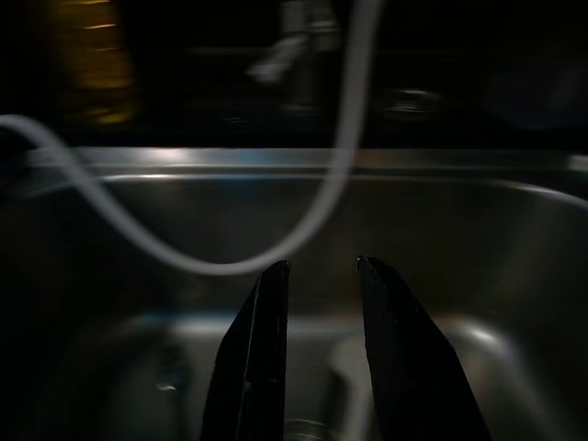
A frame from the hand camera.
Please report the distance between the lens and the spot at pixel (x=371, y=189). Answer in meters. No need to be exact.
0.33
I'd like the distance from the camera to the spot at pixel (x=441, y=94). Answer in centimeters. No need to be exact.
37
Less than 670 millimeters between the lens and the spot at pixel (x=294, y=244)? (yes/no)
Yes
